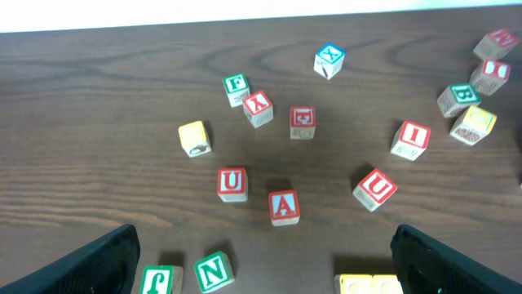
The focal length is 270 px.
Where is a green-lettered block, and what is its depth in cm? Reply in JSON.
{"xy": [214, 274], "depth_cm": 25.3}
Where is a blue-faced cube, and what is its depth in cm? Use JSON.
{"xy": [329, 56], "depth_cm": 36.8}
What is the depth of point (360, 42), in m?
0.419
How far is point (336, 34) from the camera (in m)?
0.430
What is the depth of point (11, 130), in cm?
38.8
